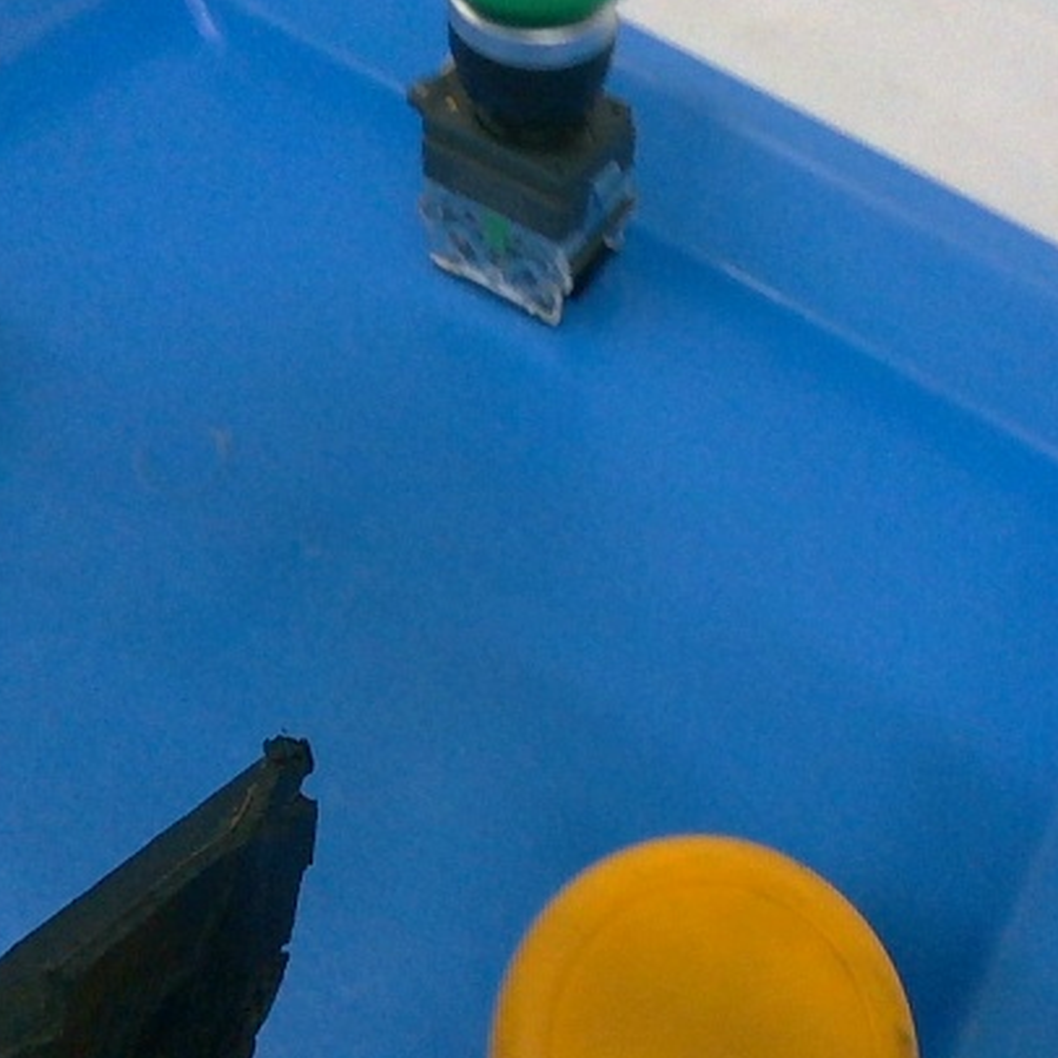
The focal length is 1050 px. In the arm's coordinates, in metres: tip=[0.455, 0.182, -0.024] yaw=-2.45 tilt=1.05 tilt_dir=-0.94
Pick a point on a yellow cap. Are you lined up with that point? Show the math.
Yellow cap: at (704, 1004)
Spot straight below the gripper: (648, 932)
Error right in the picture ≈ -0.003 m
Error up in the picture ≈ -0.019 m
Picture right, in the arm's axes = (cos(yaw), sin(yaw)) = (cos(-2.45), sin(-2.45)) = (-0.770, -0.638)
Picture up, in the arm's axes = (-sin(yaw), cos(yaw)) = (0.638, -0.770)
Move = error right × picture right + error up × picture up = -0.003 × (-0.770, -0.638) + (-0.019) × (0.638, -0.770) = (-0.010, 0.017) m
New position = tip + move = (0.455, 0.182) + (-0.010, 0.017) = (0.445, 0.199) m
Length of the move = √((-0.010)² + 0.017²) = 0.01972 m
Lined up (within 0.02 m)? 0.01972 < 0.02, so yes
